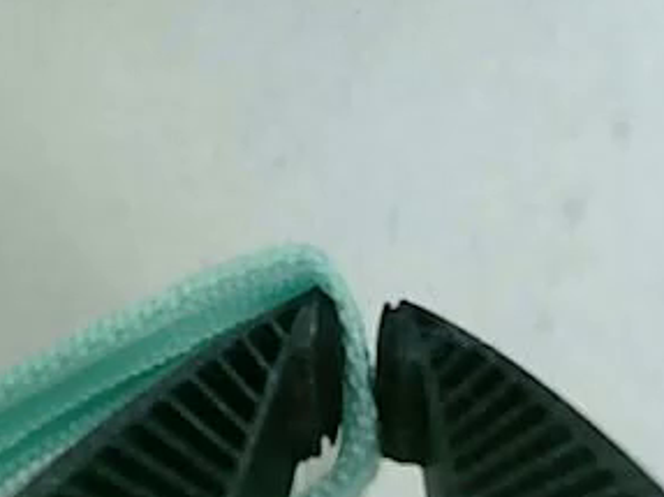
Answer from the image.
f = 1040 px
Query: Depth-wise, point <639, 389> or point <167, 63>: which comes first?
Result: point <639, 389>
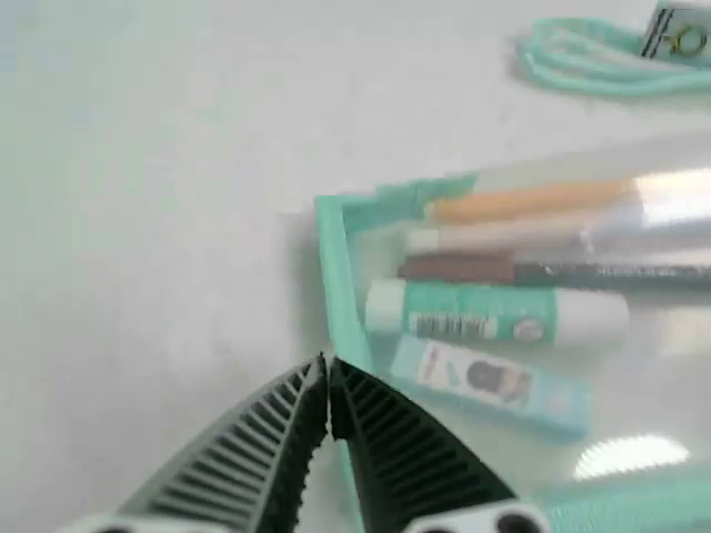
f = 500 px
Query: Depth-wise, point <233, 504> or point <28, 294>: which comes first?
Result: point <233, 504>
